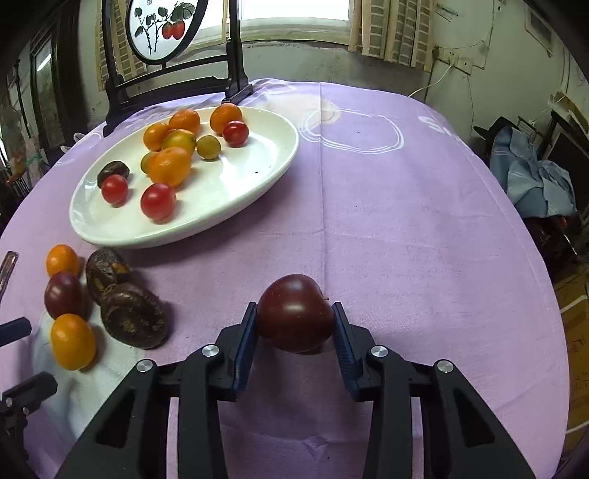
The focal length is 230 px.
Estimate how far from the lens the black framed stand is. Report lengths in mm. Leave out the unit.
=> 355
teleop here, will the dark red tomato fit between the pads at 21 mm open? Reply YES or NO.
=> NO
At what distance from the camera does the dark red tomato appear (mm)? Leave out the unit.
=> 97
